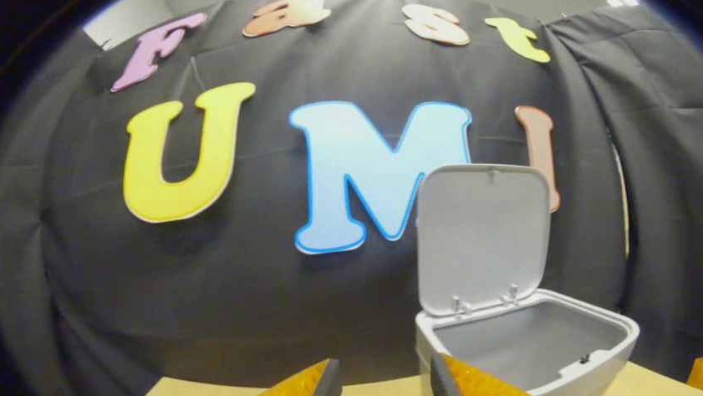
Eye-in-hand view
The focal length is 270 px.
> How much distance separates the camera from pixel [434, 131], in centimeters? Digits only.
53.6
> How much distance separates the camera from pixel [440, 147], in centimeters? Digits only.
52.7
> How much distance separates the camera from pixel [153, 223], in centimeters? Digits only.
45.5
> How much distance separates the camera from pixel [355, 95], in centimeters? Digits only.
55.1
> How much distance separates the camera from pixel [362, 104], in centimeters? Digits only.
54.6
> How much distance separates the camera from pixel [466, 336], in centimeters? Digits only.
26.2
